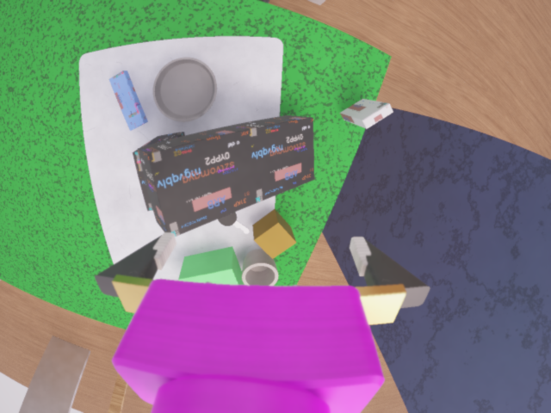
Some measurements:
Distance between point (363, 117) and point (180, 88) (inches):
8.2
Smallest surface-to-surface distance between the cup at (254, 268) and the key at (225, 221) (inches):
1.2
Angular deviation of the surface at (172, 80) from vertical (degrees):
90
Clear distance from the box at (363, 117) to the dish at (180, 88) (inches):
6.0
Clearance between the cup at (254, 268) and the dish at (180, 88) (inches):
7.8
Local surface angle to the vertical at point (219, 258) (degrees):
0
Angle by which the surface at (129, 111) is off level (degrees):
0
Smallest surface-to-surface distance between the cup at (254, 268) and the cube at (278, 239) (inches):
0.4
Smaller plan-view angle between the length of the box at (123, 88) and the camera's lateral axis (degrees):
72
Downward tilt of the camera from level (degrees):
63
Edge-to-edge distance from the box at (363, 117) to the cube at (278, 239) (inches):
5.9
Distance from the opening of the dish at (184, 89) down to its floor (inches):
0.5
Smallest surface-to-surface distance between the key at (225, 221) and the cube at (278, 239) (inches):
0.3
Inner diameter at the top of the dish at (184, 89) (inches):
2.8
